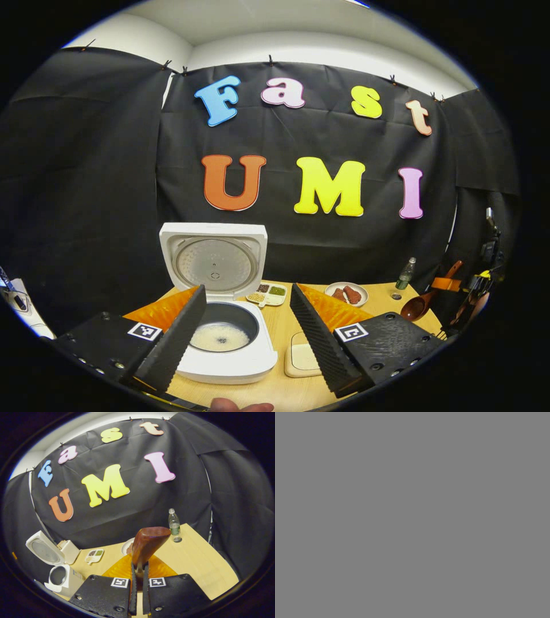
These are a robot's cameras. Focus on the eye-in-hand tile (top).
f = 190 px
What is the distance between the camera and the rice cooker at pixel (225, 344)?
The distance from the camera to the rice cooker at pixel (225, 344) comes out to 12.6 in.
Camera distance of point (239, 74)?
From where the picture was taken, point (239, 74) is about 30.2 in away.
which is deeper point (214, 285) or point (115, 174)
Checking point (214, 285) against point (115, 174), the farther from the camera turns out to be point (115, 174).
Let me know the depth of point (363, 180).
Point (363, 180) has a depth from the camera of 31.2 in.
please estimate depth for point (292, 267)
From the viewpoint of this photo, point (292, 267) is 32.5 in away.
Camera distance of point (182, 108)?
The distance from the camera to point (182, 108) comes out to 30.7 in.
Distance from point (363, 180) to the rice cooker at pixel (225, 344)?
The direct distance between the rice cooker at pixel (225, 344) and point (363, 180) works out to 35.2 in.
